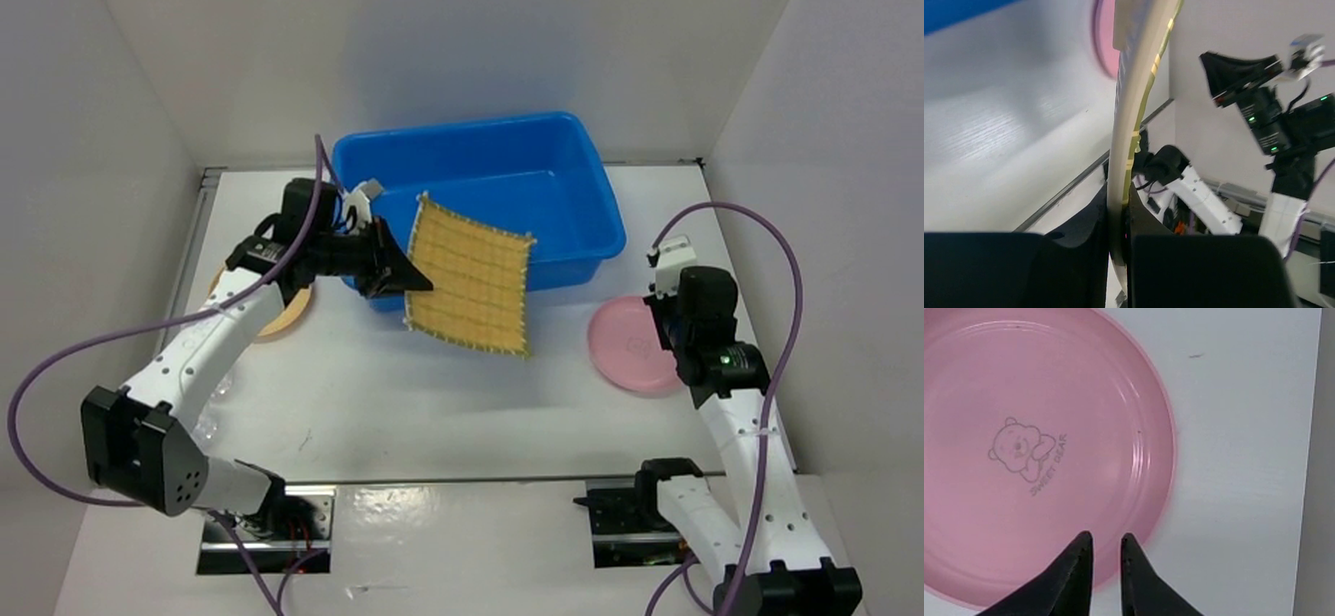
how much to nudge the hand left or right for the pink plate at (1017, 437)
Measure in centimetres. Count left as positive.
6.4

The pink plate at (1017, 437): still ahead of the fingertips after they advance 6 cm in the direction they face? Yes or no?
yes

